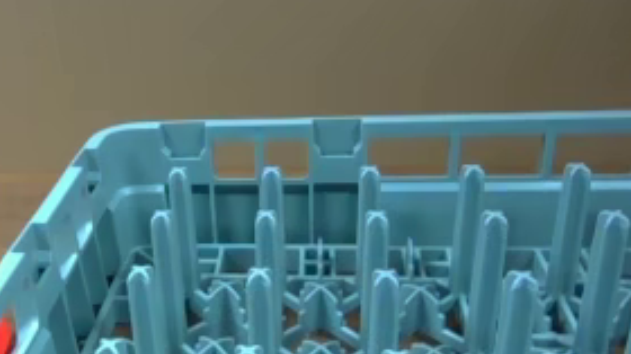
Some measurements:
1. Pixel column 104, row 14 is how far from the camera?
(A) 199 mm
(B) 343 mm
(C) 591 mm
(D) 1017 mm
(C) 591 mm
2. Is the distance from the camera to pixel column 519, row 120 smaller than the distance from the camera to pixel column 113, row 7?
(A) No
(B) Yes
(B) Yes
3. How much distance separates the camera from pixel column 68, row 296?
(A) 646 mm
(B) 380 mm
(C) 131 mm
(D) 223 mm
(B) 380 mm
